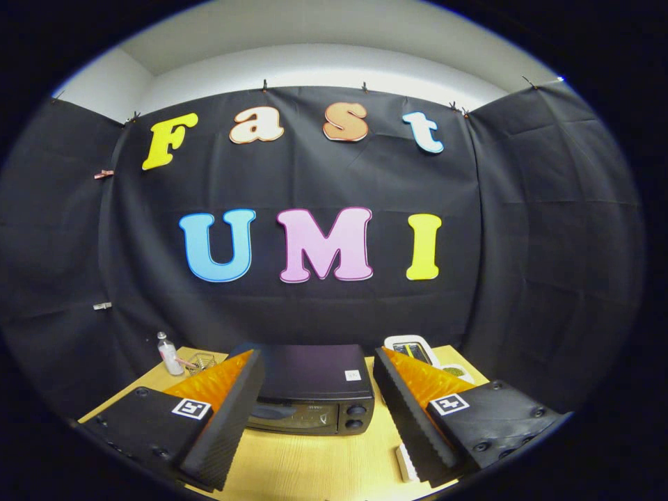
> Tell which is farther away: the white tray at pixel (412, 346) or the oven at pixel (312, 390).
The white tray.
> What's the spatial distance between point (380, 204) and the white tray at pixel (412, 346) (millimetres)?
Estimated: 623 mm.
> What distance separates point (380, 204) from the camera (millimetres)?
Its depth is about 900 mm.
